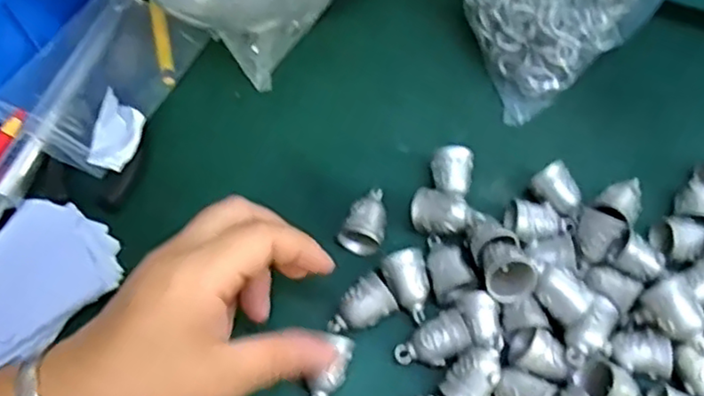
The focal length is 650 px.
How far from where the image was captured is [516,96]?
0.41m

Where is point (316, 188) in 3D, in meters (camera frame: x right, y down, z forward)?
(-0.021, -0.006, 0.389)

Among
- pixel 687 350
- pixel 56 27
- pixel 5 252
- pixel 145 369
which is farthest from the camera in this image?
pixel 56 27

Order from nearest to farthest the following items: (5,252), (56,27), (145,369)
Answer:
(145,369), (5,252), (56,27)

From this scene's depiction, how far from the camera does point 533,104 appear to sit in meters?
0.41

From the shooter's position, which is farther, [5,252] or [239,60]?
[239,60]

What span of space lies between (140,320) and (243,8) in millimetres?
193

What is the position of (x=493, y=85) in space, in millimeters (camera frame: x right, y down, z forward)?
(91, -72, 418)

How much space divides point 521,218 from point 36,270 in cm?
26.3

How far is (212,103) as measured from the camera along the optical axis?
411mm

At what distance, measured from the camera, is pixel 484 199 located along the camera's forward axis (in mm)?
380

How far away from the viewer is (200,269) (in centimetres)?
26.2

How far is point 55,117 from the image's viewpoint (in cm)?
39.2

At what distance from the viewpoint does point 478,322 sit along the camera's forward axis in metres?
0.33

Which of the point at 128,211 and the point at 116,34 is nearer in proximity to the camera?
the point at 128,211

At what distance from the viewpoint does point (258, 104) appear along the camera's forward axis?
0.41 metres

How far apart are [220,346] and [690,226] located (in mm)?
259

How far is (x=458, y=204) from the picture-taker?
0.35 meters

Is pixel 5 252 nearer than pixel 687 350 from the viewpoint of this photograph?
No

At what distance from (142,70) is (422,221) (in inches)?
7.98

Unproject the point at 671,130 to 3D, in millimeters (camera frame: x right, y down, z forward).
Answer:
(197, -41, 403)

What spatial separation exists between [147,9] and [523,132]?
0.26m

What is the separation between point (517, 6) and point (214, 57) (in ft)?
0.63
